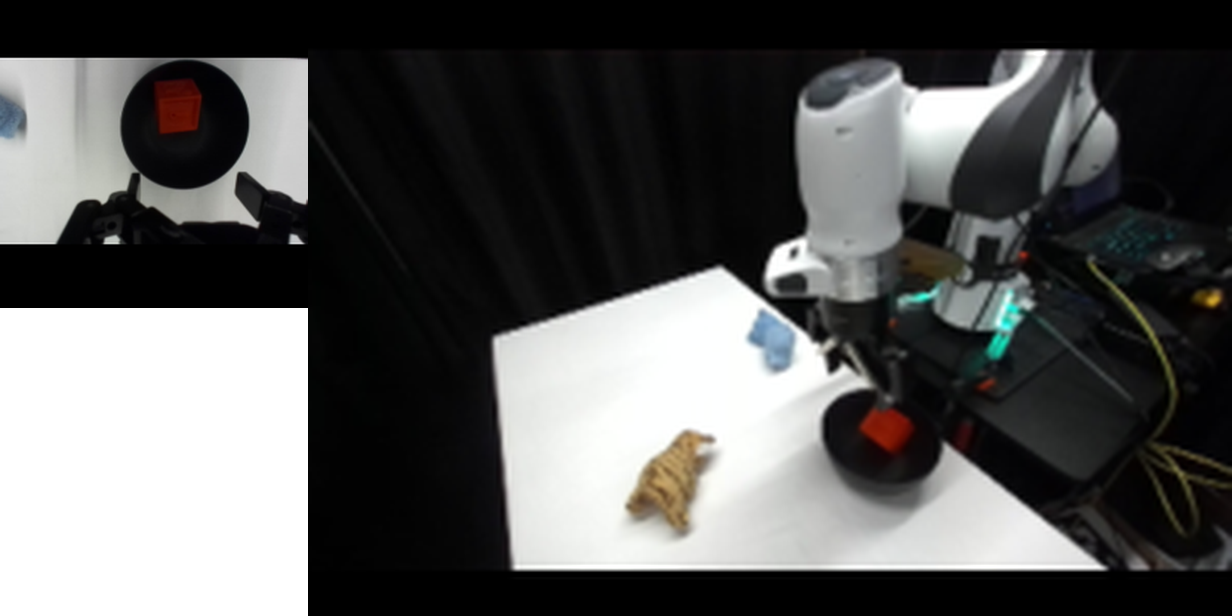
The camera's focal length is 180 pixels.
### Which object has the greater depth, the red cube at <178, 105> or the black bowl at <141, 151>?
Comparing how far the red cube at <178, 105> and the black bowl at <141, 151> are from the camera, the farther is the black bowl.

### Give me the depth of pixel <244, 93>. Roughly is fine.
From where the picture was taken, pixel <244, 93> is about 29 centimeters away.

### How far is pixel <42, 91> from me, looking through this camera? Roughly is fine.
The camera is separated from pixel <42, 91> by 29 centimeters.

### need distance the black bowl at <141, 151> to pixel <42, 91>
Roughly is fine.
A straight line from the black bowl at <141, 151> to pixel <42, 91> would be 19 centimeters long.

